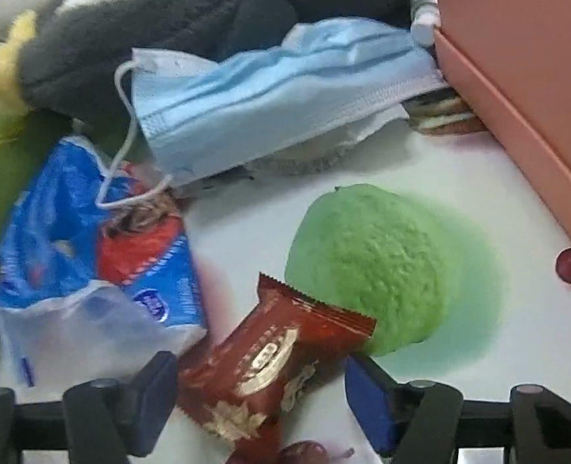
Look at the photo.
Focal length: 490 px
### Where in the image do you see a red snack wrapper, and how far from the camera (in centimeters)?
[268, 365], 14.7 cm

